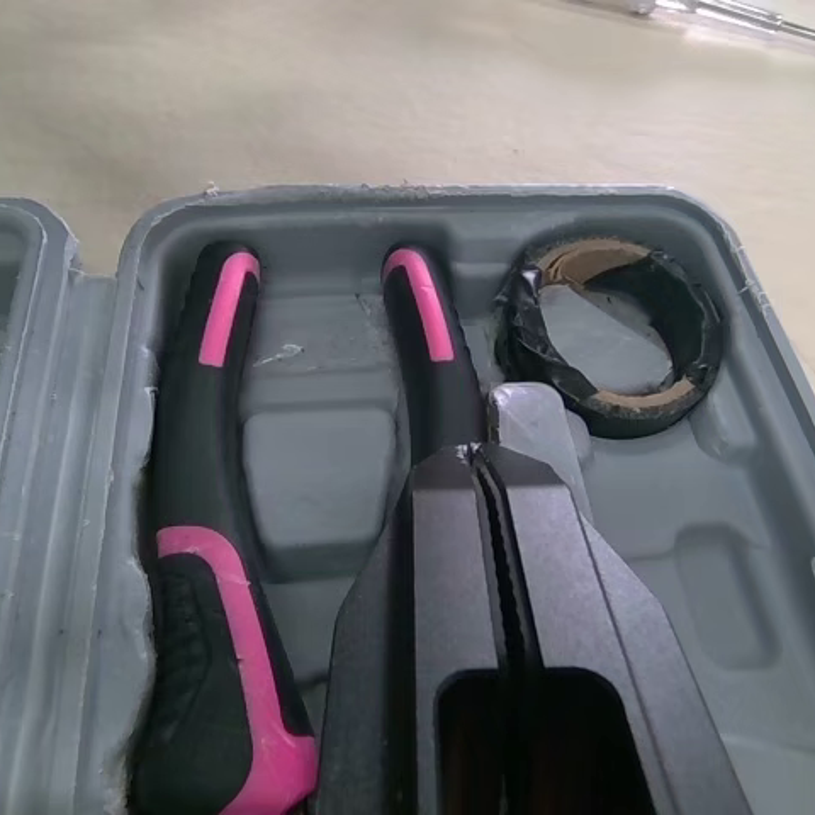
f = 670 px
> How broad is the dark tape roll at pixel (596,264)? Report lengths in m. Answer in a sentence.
The dark tape roll at pixel (596,264) is approximately 0.043 metres in width.
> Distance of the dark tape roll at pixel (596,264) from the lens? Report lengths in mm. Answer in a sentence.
From where the picture was taken, the dark tape roll at pixel (596,264) is about 140 millimetres away.
